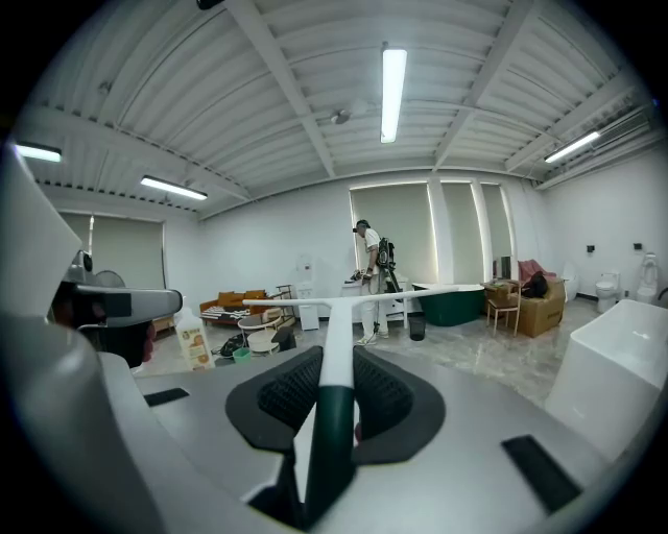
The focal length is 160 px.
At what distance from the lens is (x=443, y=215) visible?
265.2 centimetres

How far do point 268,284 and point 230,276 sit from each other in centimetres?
116.5

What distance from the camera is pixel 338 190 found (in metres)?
2.967

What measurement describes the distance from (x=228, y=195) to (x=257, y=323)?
2.989 m

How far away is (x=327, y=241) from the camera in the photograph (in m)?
3.043

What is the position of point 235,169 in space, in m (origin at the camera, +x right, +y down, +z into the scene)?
(-1.788, -1.755, 2.211)

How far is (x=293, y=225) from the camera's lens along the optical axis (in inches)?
123.59

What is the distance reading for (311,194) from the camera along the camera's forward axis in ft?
10.023

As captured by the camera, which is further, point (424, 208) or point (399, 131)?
point (424, 208)

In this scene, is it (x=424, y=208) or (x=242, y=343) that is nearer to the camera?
(x=242, y=343)

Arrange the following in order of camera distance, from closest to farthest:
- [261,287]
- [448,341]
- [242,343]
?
[448,341]
[242,343]
[261,287]

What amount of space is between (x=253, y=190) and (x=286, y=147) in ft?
4.929

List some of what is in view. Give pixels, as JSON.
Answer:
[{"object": "squeegee", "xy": [332, 359]}]

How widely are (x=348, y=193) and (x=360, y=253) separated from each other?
123.8 centimetres

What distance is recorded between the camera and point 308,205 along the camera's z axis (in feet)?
10.093

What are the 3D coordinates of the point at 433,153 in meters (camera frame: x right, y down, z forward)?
(1.785, -2.142, 2.262)

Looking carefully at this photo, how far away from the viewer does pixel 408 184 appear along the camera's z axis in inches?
110.57

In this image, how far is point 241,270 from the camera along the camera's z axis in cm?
338.7
